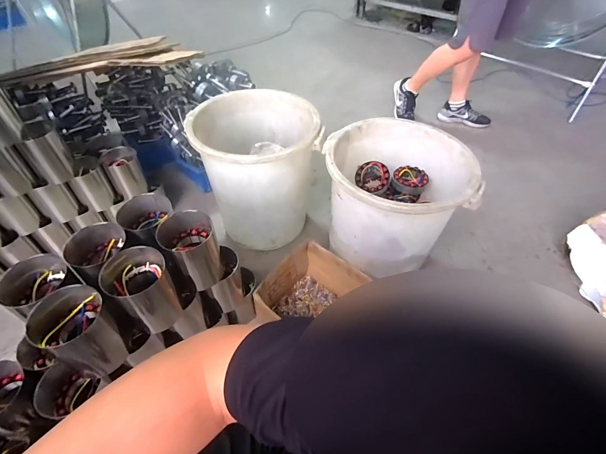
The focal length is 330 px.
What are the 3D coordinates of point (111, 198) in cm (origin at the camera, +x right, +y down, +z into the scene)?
(-69.7, -10.5, 119.3)

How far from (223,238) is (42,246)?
2.071 ft

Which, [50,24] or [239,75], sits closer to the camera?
[239,75]

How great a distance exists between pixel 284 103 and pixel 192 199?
2.044 feet

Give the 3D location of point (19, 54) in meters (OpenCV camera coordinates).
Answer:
(-1.613, -0.979, 1.870)

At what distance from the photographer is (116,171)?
1.15 metres

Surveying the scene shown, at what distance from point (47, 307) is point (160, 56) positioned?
96.8 centimetres

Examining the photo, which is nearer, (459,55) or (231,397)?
(231,397)

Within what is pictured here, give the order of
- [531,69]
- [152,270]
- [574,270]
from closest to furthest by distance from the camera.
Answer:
[152,270] → [574,270] → [531,69]

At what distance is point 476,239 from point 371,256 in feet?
1.72

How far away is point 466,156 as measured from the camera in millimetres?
934

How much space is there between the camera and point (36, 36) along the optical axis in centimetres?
189.4

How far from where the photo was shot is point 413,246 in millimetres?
920

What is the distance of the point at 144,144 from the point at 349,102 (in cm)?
116.8

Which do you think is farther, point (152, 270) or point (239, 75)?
point (239, 75)

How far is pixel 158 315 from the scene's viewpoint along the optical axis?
740mm

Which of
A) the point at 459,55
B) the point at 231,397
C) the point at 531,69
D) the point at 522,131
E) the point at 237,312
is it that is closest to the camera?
the point at 231,397

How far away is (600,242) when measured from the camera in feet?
3.88

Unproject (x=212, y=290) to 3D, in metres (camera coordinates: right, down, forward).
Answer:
(-0.243, 0.169, 0.878)

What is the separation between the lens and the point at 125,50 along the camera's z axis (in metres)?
1.14

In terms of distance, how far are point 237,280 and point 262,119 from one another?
2.012 feet

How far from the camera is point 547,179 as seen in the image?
4.802 feet

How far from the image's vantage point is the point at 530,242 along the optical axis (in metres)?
1.33
